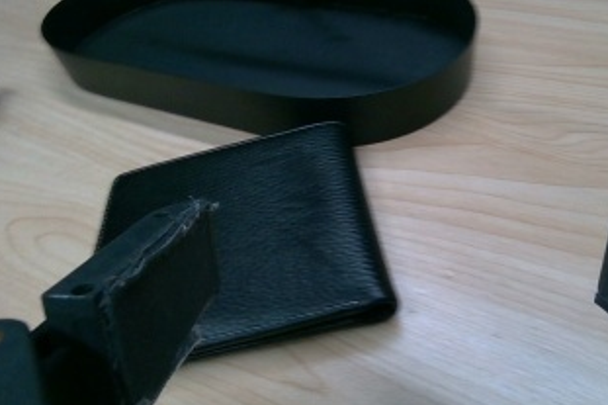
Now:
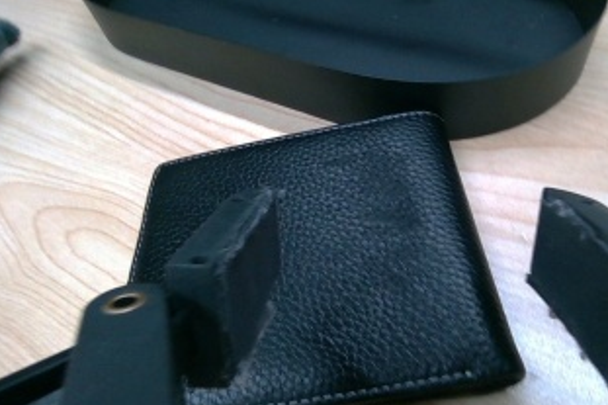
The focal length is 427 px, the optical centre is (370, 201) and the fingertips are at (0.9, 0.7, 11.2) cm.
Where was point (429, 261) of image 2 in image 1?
[329, 228]
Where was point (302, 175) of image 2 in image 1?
[234, 174]
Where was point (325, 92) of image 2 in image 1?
[258, 113]
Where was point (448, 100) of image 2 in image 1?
[354, 112]
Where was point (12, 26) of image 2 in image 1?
out of view
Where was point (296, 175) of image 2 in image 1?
[229, 174]
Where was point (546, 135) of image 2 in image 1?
[436, 137]
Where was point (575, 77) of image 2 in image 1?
[461, 92]
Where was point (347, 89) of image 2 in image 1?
[274, 108]
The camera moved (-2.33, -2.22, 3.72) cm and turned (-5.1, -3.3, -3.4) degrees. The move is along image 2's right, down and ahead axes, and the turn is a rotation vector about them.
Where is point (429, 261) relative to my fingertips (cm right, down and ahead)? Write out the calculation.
Match in image 1: (329, 228)
Lens distortion: small
With the camera's turn undone = (329, 228) rotated by (5.1, 3.3, 3.4) degrees = (353, 188)
Shift in x = 353 - 429 = -76 px
Pixels from centre = 353 - 370 = -17 px
Depth = (focal length · move right - pixels from centre · move ahead) / shift = (427 · (-2.33) - (-17) · 3.72) / (-76) = (-994.91 - (-63.24)) / (-76) = -931.67 / (-76) = 12.3 cm
Right of the camera = (x - centre x) · depth / focal length = (429 - 370) · 12.3 / 427 = 1.7 cm
Down from the camera = (y - centre y) · depth / focal length = (261 - 201) · 12.3 / 427 = 1.7 cm
From the fingertips = (right, down, depth) - fingertips = (1.7, 1.7, 12.3) - (0.9, 0.7, 11.2) = (0.8, 1.0, 1.1) cm
If I closed now, would that point be between the fingertips? maybe
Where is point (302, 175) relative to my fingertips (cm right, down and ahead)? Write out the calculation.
Match in image 1: (234, 174)
Lens distortion: small
With the camera's turn undone = (234, 174) rotated by (5.1, 3.3, 3.4) degrees = (262, 129)
Shift in y = 129 - 175 = -46 px
Pixels from centre = 129 - 201 = -72 px
Depth = (focal length · move down - pixels from centre · move ahead) / shift = (427 · (-2.22) - (-72) · 3.72) / (-46) = (-947.94 - (-267.84)) / (-46) = -680.1 / (-46) = 14.8 cm
Right of the camera = (x - centre x) · depth / focal length = (302 - 370) · 14.8 / 427 = -2.4 cm
Down from the camera = (y - centre y) · depth / focal length = (175 - 201) · 14.8 / 427 = -0.9 cm
From the fingertips = (right, down, depth) - fingertips = (-2.4, -0.9, 14.8) - (0.9, 0.7, 11.2) = (-3.3, -1.6, 3.6) cm
If I closed now, would that point be between the fingertips? no
